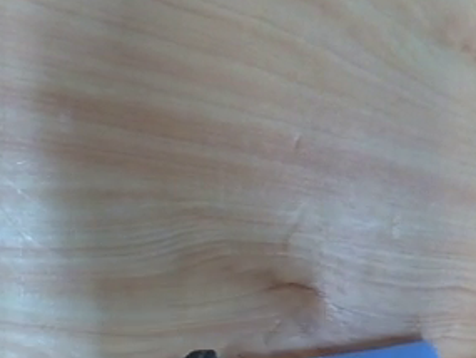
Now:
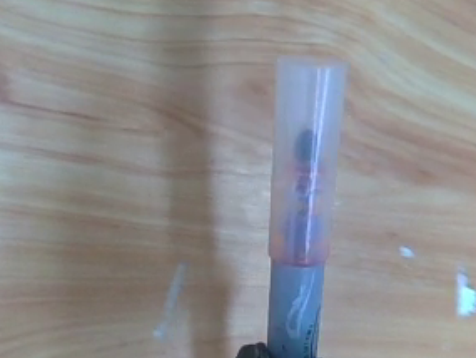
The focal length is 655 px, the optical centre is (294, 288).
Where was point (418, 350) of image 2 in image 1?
out of view
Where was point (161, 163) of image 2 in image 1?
out of view
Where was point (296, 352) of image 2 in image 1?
moved
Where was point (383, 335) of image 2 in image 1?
out of view
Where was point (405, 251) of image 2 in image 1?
out of view
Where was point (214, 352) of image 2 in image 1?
out of view
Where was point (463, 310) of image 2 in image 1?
out of view
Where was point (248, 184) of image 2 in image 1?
out of view
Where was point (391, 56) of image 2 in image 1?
out of view
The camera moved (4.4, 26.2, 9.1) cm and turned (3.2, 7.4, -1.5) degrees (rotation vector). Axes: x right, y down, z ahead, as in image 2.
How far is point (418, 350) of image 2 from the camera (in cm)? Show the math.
In image 1: out of view, so can't triangulate
Depth by eye ≈ 20.7 cm
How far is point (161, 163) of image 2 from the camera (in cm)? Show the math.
In image 1: out of view, so can't triangulate
Depth by eye ≈ 16.3 cm
